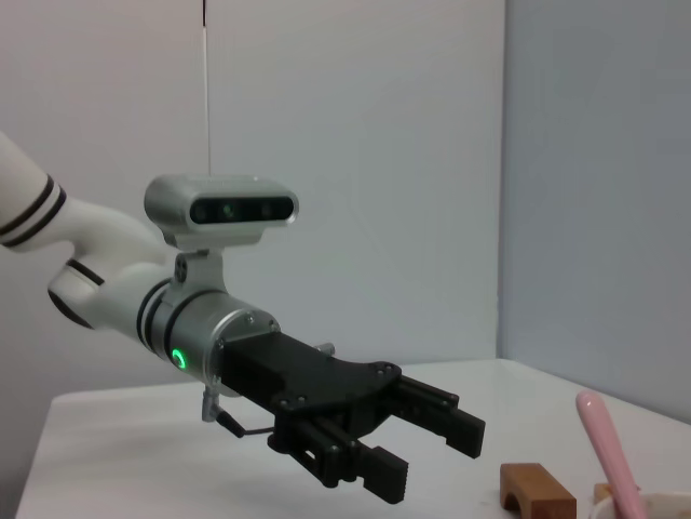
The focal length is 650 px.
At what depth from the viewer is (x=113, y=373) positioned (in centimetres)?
80.3

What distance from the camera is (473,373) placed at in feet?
2.78

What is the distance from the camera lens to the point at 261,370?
1.145 feet

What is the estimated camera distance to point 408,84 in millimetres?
888

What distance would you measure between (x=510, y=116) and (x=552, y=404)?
1.397 ft

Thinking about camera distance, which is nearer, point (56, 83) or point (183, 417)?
point (183, 417)

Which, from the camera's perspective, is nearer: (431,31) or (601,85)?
(601,85)

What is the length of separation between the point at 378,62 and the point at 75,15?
0.37 meters

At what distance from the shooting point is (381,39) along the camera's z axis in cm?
87.1

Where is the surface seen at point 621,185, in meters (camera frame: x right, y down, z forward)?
(0.305, -0.086, 0.750)

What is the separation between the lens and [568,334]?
33.00 inches

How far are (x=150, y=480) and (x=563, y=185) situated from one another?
1.975 ft

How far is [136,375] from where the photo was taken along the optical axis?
81.2cm

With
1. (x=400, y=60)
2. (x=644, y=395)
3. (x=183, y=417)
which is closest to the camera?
(x=183, y=417)

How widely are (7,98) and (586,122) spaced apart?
0.68 m

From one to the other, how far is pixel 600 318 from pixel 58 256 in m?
0.65

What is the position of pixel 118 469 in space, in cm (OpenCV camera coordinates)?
(-18.5, 16.4, 51.9)

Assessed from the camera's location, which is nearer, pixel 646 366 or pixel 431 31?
pixel 646 366

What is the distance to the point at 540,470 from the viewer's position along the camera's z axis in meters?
0.46

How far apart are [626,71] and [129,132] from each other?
1.900 feet

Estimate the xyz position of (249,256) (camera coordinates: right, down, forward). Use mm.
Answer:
(-132, -5, 835)

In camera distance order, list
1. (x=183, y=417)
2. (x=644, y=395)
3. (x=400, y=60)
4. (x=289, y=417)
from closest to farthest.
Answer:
(x=289, y=417) < (x=183, y=417) < (x=644, y=395) < (x=400, y=60)

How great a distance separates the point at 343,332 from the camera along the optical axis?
34.70 inches
